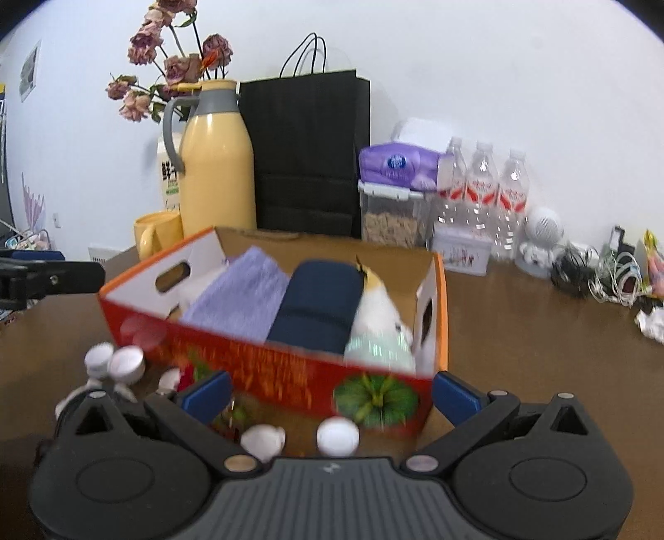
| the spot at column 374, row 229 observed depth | 51.9 cm |
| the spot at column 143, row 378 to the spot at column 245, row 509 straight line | 27.4 cm |
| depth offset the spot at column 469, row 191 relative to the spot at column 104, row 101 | -19.7 cm |
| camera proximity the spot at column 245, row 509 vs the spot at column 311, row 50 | the spot at column 245, row 509 |
